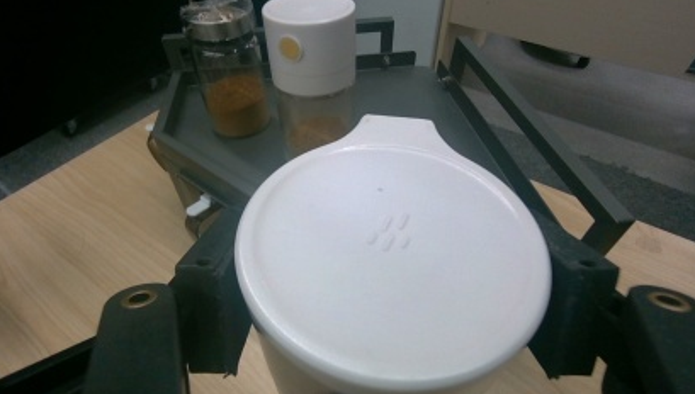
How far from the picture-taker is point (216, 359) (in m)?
0.076

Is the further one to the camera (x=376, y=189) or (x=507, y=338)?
(x=376, y=189)

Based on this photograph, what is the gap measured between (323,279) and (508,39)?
8.206ft

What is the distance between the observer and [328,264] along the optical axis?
0.236 feet

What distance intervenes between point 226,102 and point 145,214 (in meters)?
0.240

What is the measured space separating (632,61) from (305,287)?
162.9cm

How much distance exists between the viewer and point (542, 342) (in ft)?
0.262

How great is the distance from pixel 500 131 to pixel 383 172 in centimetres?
167.8

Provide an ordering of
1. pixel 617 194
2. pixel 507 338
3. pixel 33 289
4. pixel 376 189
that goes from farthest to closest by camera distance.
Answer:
pixel 617 194, pixel 33 289, pixel 376 189, pixel 507 338

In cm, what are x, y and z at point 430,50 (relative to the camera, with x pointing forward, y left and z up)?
(162.3, -36.4, 64.3)

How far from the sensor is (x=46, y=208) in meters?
0.482

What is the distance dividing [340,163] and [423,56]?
172.6 cm

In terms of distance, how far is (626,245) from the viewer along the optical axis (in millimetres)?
447

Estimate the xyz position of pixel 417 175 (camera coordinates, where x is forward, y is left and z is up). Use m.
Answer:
(0.090, -0.017, 0.005)

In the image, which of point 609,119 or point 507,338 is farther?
point 609,119

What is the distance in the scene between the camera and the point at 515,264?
73 mm

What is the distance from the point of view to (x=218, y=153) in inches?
13.02

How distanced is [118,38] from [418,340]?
5.878 feet

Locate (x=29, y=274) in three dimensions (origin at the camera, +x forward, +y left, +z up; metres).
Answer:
(0.411, 0.360, -0.088)

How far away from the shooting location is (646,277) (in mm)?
418

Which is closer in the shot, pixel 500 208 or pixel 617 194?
pixel 500 208

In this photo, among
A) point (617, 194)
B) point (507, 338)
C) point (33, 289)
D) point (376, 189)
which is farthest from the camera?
point (617, 194)

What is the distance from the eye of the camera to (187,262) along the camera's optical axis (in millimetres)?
73
